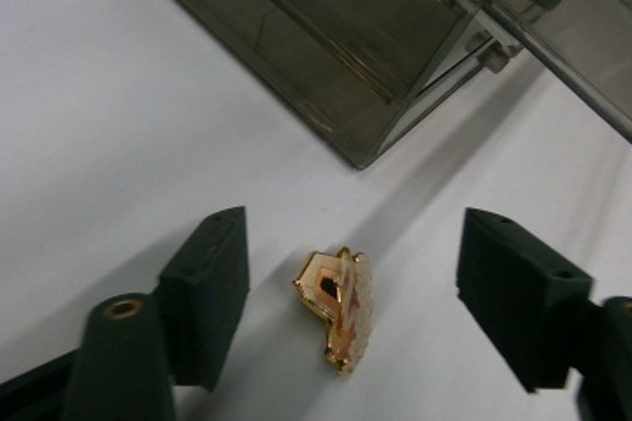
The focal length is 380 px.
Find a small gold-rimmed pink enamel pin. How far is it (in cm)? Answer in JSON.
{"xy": [332, 283], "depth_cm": 11.5}
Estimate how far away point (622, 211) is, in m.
0.201
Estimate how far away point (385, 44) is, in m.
0.110
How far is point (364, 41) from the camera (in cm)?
11.4
